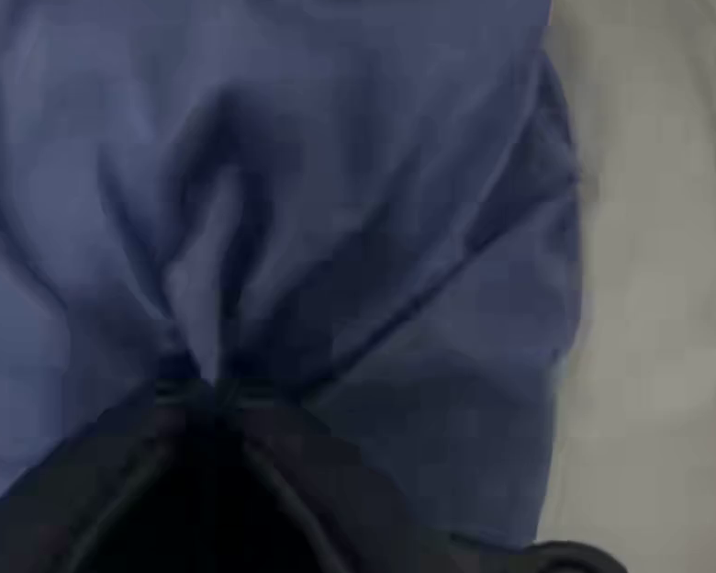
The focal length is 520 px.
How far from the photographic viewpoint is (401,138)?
13.3cm

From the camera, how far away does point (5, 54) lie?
110mm

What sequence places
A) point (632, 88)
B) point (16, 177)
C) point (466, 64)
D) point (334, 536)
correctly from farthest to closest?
point (632, 88)
point (466, 64)
point (16, 177)
point (334, 536)

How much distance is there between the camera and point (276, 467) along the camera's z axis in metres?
0.080

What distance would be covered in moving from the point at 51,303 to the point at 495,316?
11.4 cm

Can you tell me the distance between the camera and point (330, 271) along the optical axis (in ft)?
0.426

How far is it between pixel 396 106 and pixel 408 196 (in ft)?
0.079

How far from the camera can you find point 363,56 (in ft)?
0.428

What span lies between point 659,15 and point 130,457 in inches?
9.13

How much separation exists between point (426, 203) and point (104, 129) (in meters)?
0.085

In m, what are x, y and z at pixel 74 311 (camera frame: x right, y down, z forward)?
(-0.067, 0.009, 0.113)

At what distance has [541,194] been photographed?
0.147 meters

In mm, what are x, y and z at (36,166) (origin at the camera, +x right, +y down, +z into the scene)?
(-81, -28, 112)

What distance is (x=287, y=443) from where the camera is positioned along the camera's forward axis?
8.6cm

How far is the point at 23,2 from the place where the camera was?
109 millimetres

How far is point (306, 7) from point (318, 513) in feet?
0.402

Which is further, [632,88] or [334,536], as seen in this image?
[632,88]

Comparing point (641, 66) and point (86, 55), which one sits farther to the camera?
point (641, 66)

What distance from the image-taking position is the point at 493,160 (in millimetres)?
139

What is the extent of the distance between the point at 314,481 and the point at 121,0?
0.128 meters

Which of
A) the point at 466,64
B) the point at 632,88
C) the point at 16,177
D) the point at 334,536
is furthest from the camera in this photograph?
the point at 632,88

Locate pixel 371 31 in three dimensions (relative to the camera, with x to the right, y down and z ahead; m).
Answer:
(0.006, -0.069, 0.132)

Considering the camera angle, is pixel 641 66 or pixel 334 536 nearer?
pixel 334 536
